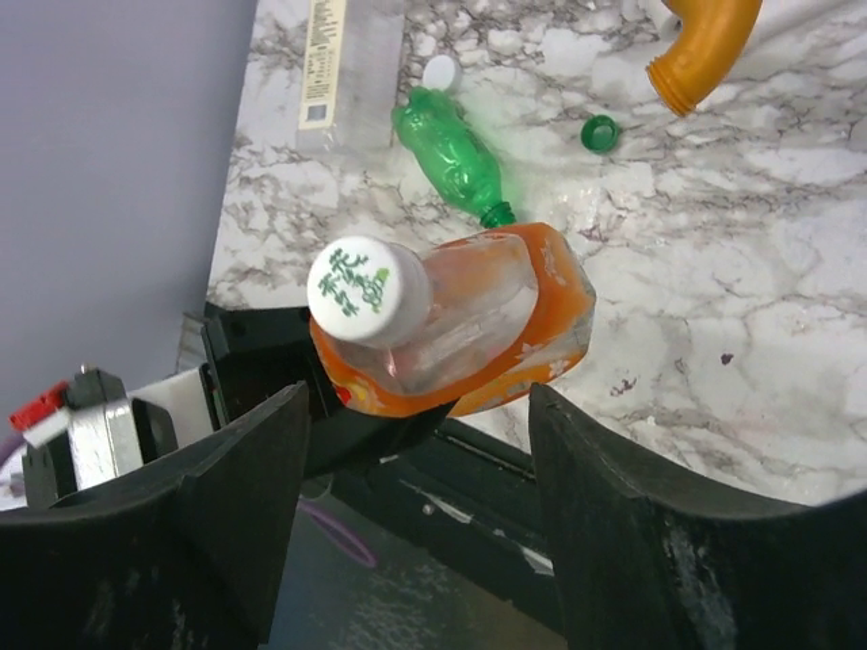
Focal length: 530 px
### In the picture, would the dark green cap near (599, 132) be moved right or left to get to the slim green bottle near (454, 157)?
Left

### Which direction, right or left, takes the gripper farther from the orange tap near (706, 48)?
Left

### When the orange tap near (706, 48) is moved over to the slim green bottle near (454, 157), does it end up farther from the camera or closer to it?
Farther

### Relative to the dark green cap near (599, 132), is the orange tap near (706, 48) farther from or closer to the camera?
Closer

